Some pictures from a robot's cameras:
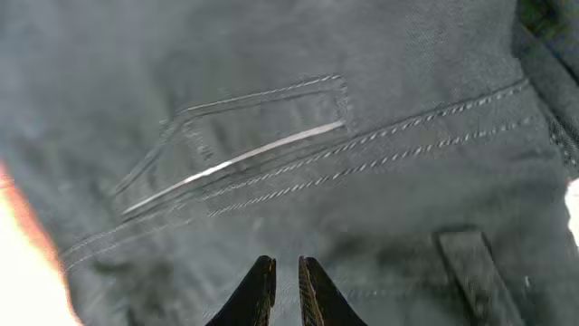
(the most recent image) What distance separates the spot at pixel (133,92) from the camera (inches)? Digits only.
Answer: 6.9
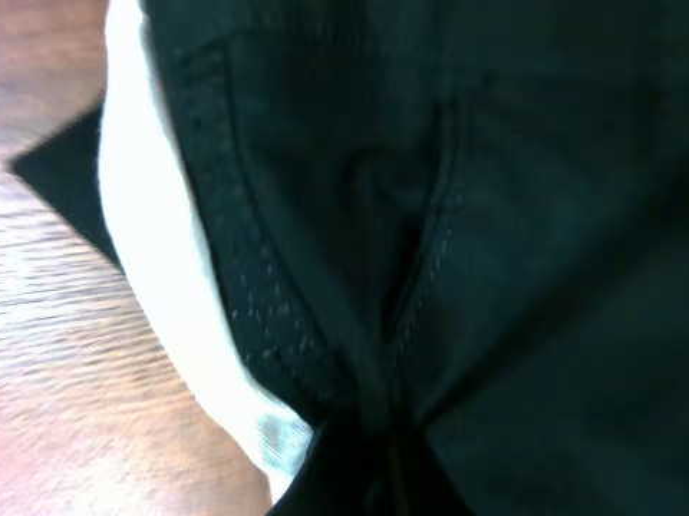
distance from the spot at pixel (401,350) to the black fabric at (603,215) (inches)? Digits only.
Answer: 3.0
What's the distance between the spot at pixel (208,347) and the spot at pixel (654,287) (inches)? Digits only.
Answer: 5.4
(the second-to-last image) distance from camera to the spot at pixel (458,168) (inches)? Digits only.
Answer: 4.7
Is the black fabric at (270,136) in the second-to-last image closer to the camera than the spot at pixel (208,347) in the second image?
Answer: no
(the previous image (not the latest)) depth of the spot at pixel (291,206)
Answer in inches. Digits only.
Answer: 5.8
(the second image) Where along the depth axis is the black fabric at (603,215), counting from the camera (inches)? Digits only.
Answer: 5.5
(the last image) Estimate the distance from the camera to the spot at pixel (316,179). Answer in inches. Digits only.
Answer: 5.0
